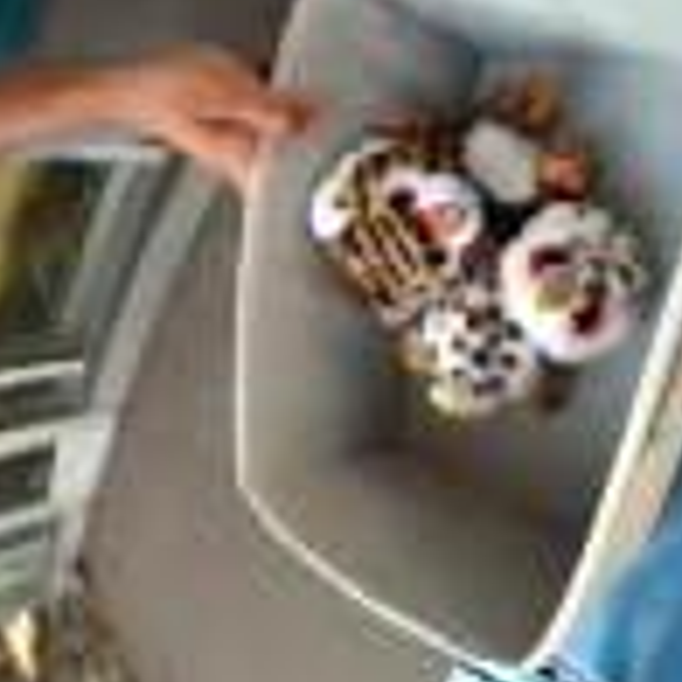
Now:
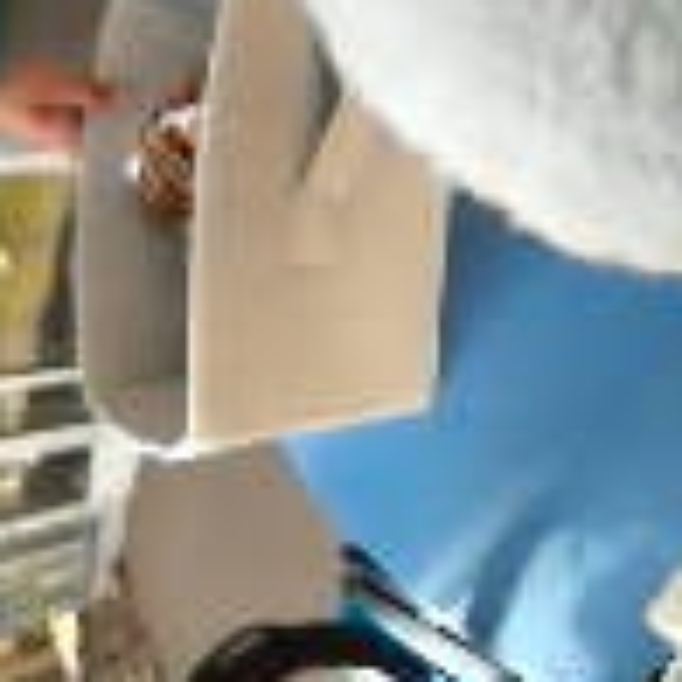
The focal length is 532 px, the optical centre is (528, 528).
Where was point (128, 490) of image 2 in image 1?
[92, 490]
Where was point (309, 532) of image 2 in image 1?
hidden
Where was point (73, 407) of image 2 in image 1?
[29, 405]
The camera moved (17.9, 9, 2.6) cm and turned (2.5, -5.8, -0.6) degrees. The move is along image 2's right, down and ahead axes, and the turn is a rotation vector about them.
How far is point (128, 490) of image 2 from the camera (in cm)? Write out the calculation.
In image 1: (92, 490)
Lens distortion: too large to triangulate
Depth ≈ 305.0 cm
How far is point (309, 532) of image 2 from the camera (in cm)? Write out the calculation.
In image 1: hidden, so can't triangulate
Depth ≈ 185.1 cm
